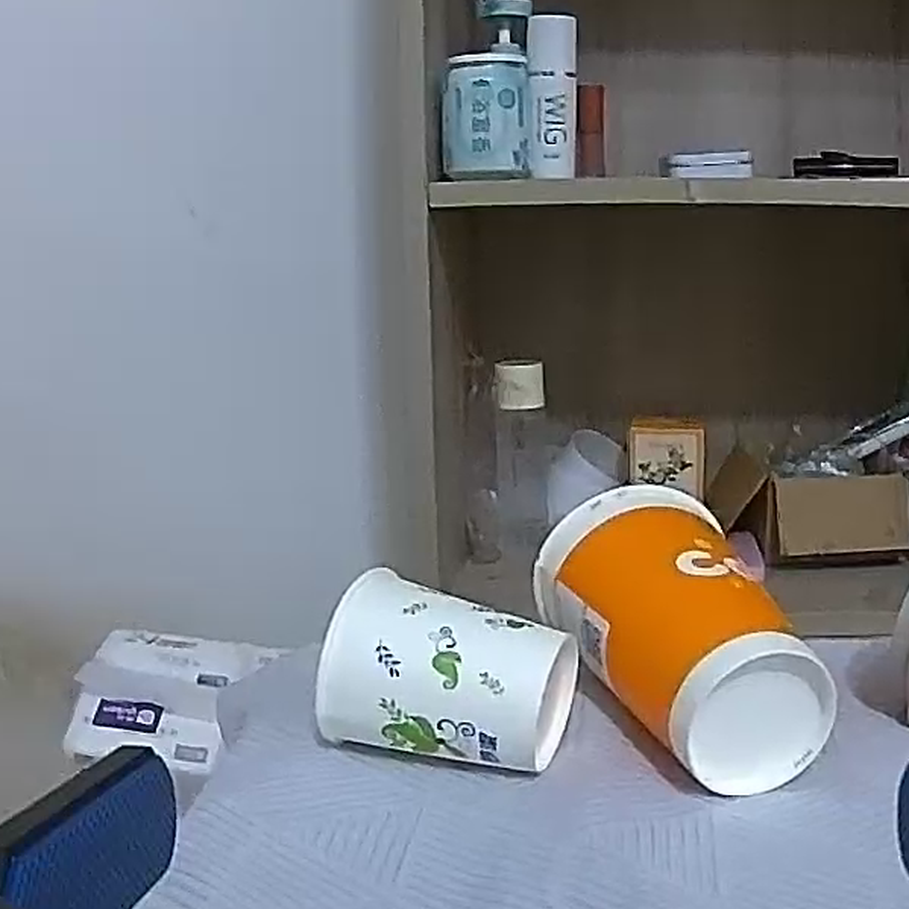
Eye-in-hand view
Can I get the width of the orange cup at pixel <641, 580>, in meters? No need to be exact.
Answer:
0.07 m
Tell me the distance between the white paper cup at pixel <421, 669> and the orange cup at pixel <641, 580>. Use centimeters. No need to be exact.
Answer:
Around 9 cm, point to point.
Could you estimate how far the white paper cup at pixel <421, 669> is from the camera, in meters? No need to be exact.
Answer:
Close to 0.40 m.
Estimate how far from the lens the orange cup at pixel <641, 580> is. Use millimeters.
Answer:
Its depth is about 436 mm.
